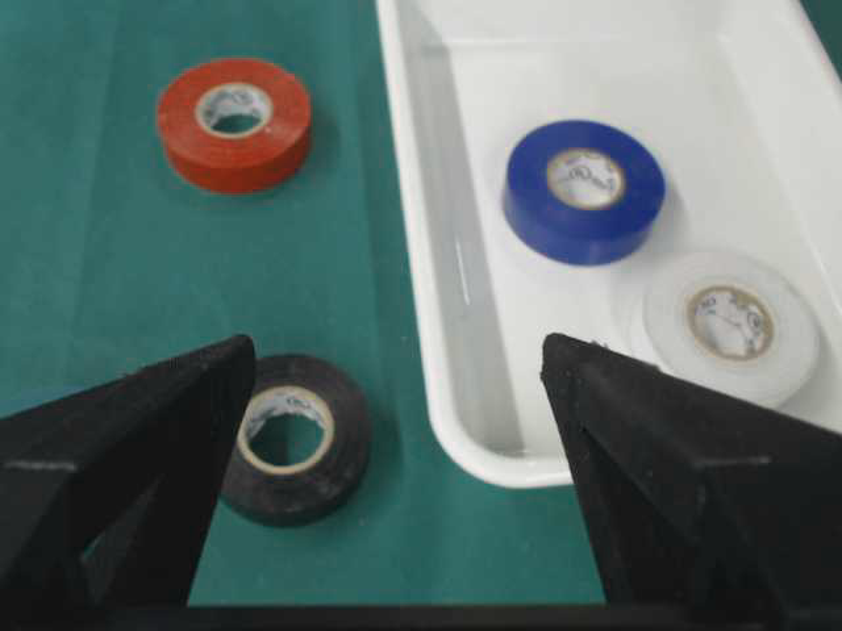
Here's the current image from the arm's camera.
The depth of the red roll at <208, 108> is 41 centimeters.
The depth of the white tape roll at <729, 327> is 36 centimeters.
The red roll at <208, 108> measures 7 centimeters across.
